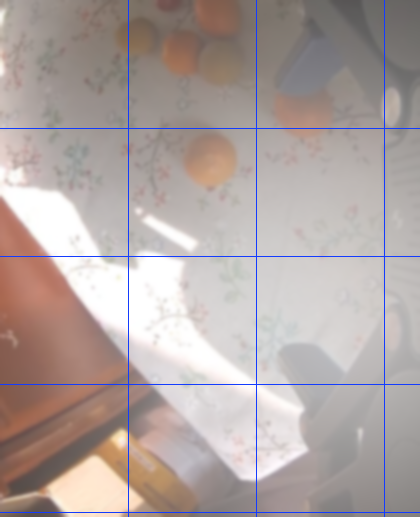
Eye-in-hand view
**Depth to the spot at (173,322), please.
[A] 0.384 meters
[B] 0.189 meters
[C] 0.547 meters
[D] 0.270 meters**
[D] 0.270 meters

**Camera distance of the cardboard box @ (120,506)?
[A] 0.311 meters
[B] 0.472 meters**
[A] 0.311 meters

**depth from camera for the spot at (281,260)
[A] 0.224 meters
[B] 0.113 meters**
[A] 0.224 meters

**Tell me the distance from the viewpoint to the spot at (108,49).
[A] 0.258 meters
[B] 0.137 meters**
[A] 0.258 meters

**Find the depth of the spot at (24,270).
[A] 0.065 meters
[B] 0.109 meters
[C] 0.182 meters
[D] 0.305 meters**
[D] 0.305 meters

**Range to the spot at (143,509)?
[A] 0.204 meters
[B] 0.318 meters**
[B] 0.318 meters

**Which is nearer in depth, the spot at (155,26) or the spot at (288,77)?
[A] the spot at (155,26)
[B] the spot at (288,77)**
[B] the spot at (288,77)

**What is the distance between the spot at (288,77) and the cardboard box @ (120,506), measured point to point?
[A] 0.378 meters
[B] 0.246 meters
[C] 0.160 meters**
[A] 0.378 meters

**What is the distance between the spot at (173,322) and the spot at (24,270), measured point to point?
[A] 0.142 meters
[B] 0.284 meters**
[A] 0.142 meters

